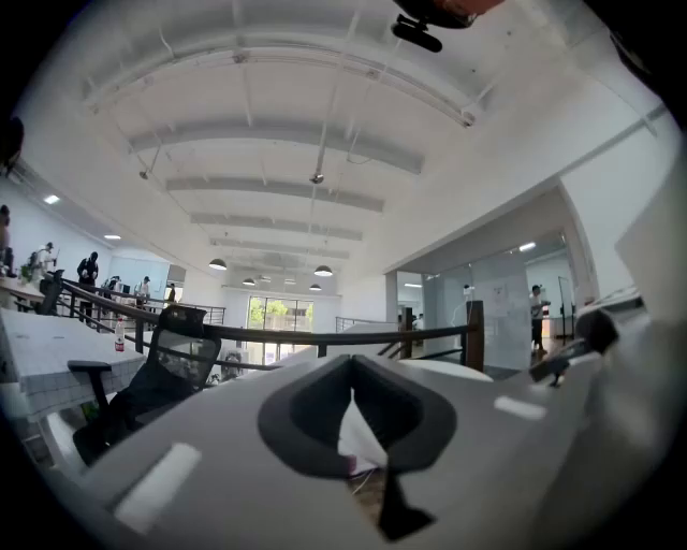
Q: Distance of the spot at column 418, row 186 from the lens (feet)? Number only.
A: 8.1
Q: Find the real distance, not the image one, between the spot at column 251, row 158 and the spot at column 389, row 294. In feet, please. Number only.
A: 13.4
Q: Estimate the real-world distance between the spot at column 411, row 190 and the spot at column 418, row 186. In feet, please. Number only.
A: 0.6
